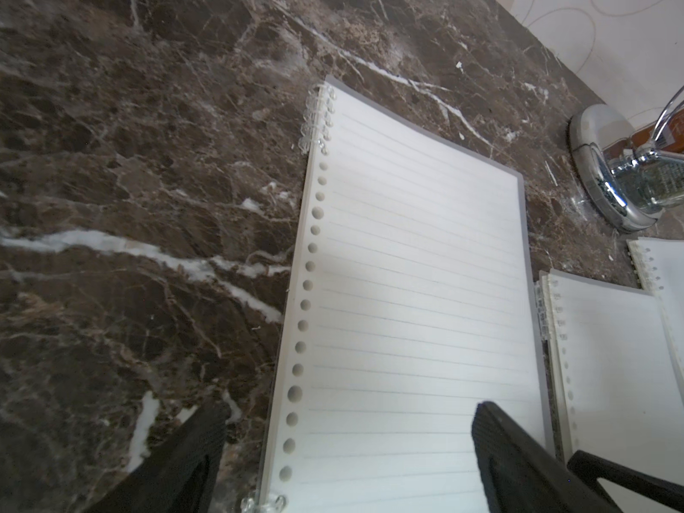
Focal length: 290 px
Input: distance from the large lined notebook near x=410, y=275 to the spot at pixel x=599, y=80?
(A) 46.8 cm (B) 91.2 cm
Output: (A)
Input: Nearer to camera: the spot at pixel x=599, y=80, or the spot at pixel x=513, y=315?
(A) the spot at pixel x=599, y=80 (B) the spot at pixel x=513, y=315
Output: (B)
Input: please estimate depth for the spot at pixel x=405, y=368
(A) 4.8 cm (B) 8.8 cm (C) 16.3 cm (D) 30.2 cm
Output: (C)
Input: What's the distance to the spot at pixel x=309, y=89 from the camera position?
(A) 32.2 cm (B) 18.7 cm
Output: (B)
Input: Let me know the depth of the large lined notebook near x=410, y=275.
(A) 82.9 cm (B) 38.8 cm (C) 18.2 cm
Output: (C)
